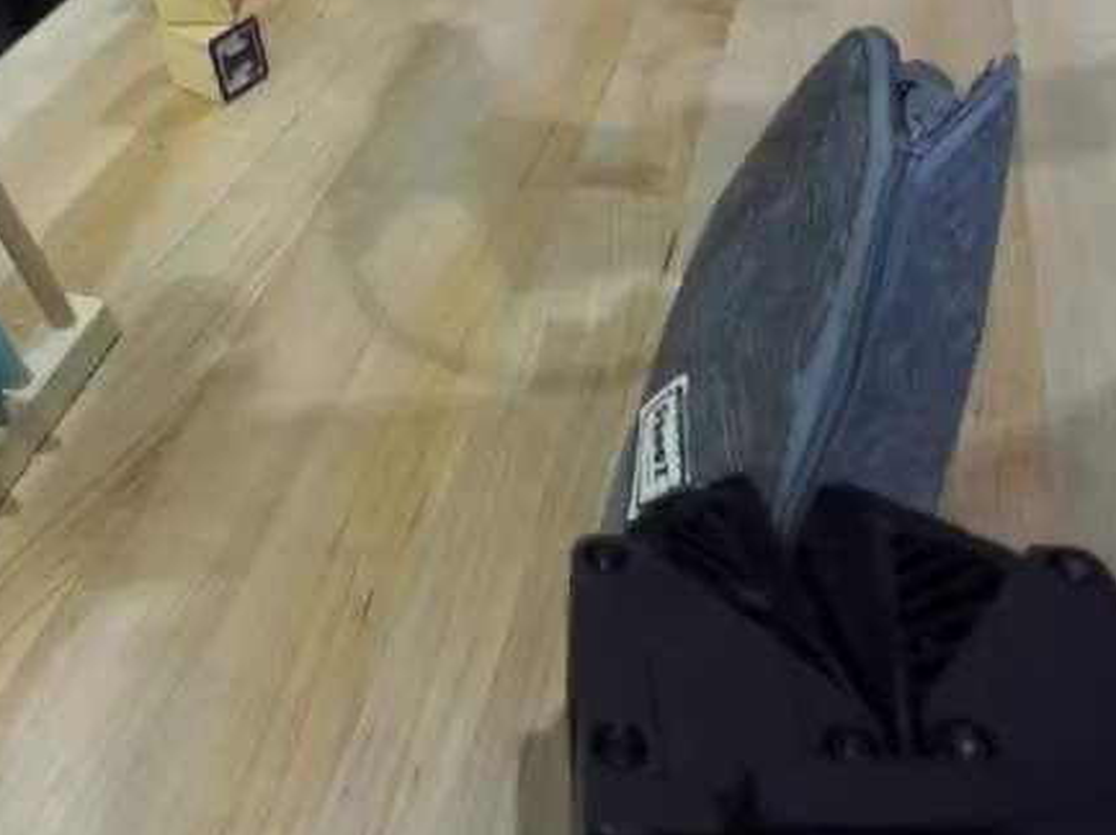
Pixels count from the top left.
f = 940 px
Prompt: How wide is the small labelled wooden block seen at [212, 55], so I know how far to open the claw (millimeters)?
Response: 41

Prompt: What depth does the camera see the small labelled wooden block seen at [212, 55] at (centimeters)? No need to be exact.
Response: 39

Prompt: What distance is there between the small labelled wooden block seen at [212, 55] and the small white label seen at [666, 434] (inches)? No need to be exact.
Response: 11

